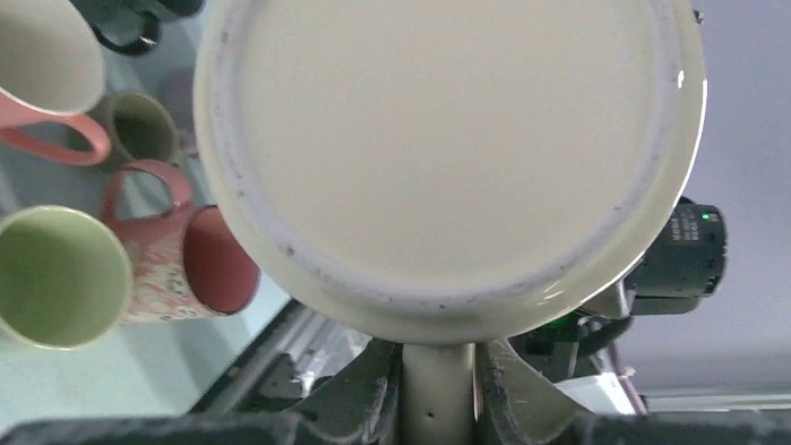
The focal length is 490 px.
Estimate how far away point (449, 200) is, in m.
0.10
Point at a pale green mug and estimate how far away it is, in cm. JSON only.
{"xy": [51, 262], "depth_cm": 33.4}
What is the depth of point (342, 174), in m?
0.10
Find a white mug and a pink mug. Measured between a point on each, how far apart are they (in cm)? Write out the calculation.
White mug: at (447, 186), depth: about 9.8 cm
Pink mug: at (207, 264), depth: about 41.0 cm
Offset in the image plane: about 20.8 cm
Depth offset = 41.0 - 9.8 = 31.2 cm
Straight-line distance = sqrt(offset in the image plane^2 + depth offset^2) = sqrt(20.8^2 + 31.2^2) = 37.5 cm
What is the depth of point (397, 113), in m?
0.10
